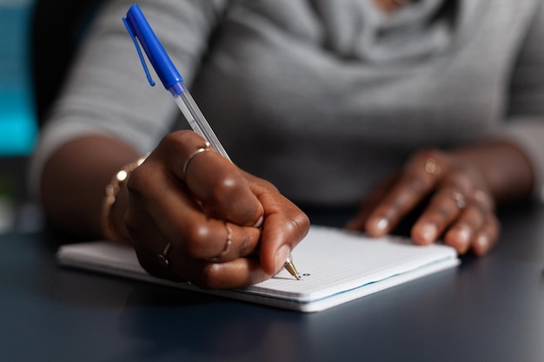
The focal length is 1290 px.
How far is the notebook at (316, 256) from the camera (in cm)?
65.8
